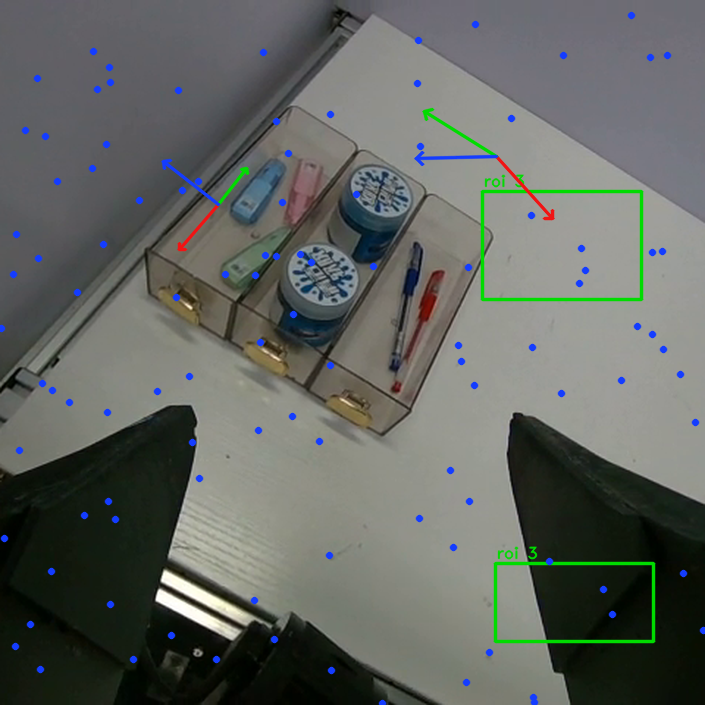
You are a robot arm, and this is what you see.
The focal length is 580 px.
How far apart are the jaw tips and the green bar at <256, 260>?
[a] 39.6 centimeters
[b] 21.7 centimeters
a
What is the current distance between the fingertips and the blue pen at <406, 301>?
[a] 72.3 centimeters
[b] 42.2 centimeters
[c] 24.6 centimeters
b
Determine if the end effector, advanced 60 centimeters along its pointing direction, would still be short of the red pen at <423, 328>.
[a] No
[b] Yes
a
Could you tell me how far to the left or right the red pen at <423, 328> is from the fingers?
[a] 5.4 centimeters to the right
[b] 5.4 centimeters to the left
a
